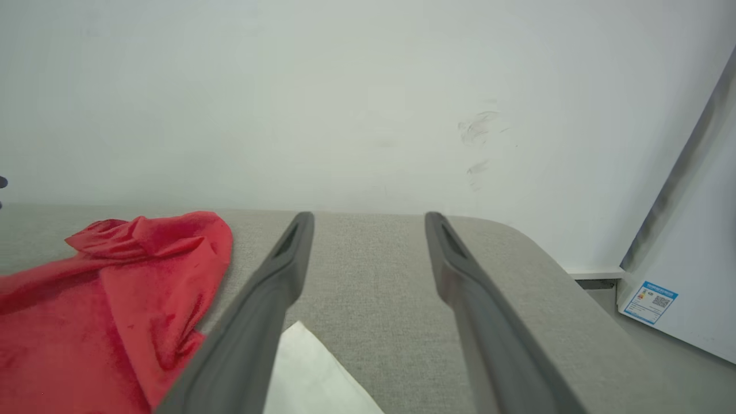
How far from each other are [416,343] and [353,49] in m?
0.496

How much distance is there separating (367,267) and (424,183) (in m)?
0.368

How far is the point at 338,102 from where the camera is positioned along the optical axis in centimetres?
55.2

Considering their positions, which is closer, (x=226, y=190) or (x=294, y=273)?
(x=294, y=273)

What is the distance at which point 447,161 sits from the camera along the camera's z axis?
0.622 m

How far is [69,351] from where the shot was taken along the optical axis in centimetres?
19.9

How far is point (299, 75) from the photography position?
526 mm

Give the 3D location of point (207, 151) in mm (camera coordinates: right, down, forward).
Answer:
(-330, -110, 576)

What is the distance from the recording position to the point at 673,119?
2.047 feet

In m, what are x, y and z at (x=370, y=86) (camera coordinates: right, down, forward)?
(0.007, -0.230, 0.544)

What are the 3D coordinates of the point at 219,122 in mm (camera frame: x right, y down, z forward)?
(-293, -164, 553)

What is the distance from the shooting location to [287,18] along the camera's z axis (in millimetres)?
486

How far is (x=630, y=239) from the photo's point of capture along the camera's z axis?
2.577 feet

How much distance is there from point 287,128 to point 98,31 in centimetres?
36.5

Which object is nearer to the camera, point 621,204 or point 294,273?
point 294,273

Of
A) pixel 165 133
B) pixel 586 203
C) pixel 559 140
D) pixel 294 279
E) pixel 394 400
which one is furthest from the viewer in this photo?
pixel 586 203

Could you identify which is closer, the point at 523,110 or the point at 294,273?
the point at 294,273

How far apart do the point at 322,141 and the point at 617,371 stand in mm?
546

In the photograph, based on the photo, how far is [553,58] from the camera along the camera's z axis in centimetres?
54.6

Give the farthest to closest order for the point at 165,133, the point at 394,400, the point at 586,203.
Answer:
1. the point at 586,203
2. the point at 165,133
3. the point at 394,400

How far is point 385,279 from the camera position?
1.000 feet

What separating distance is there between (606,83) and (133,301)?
861 millimetres

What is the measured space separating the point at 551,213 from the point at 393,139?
1.527 ft
